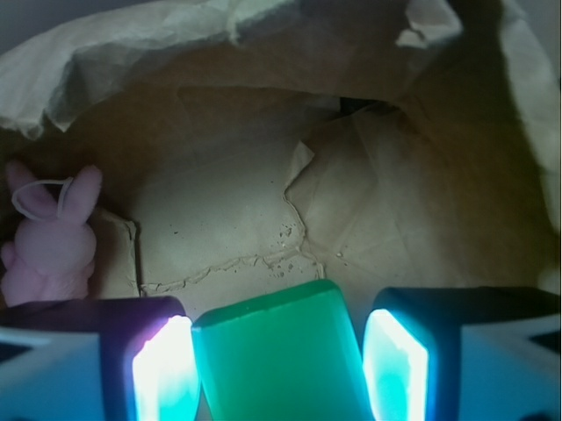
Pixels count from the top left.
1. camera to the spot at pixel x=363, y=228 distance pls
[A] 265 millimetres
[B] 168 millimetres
[B]
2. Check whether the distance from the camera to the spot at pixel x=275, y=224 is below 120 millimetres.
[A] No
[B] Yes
[A]
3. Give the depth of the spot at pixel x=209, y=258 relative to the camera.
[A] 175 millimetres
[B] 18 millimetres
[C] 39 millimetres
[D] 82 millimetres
[A]
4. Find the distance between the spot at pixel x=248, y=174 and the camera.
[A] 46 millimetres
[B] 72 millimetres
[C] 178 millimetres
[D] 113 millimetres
[C]
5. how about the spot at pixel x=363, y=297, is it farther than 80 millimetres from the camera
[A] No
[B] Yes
[B]
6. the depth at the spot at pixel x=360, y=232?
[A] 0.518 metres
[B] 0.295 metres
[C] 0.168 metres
[C]
